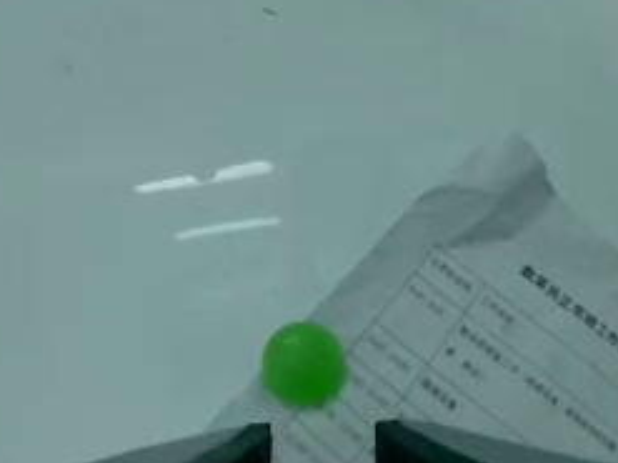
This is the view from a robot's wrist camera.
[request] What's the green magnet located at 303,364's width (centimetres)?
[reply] approximately 3.0 cm
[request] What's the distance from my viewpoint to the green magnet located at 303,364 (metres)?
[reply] approximately 0.135 m
